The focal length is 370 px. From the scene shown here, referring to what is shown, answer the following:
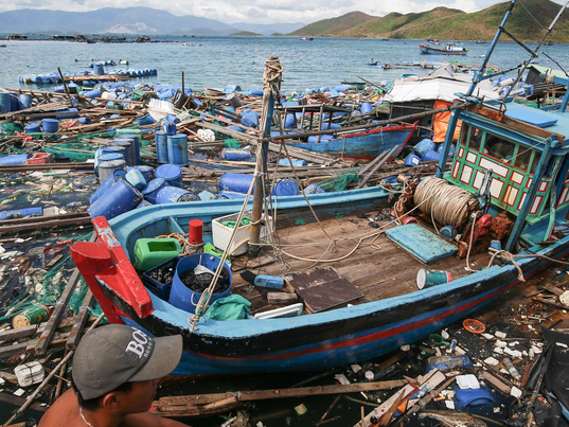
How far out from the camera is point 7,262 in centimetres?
765

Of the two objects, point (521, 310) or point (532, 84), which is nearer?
point (521, 310)

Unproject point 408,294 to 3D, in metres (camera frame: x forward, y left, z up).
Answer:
(5.24, -1.81, -1.16)

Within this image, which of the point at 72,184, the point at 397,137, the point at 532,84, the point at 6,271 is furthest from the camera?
the point at 532,84

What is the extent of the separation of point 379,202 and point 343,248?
193 centimetres

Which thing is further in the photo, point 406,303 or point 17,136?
point 17,136

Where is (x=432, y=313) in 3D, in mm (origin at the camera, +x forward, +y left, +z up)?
(5423, -2246, -1498)

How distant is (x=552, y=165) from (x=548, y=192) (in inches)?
20.3

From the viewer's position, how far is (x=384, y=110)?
16.7 m

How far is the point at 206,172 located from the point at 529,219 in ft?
30.9

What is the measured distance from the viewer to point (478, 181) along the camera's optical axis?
7053mm

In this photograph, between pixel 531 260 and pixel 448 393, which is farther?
pixel 531 260

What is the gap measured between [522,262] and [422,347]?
7.62 ft

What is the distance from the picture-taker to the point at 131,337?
218 cm

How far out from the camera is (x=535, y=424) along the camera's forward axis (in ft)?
15.2

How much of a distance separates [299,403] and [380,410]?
1.08 m

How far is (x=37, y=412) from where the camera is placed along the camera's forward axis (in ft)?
15.7

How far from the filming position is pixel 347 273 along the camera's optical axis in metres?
5.92

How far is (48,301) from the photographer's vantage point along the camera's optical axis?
6.41m

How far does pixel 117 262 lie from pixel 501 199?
648 cm

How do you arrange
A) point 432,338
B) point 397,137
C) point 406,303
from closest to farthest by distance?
point 406,303, point 432,338, point 397,137

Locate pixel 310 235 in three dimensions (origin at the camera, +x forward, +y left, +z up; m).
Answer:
(6.76, -0.51, -0.41)

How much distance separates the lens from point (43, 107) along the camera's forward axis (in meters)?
20.1
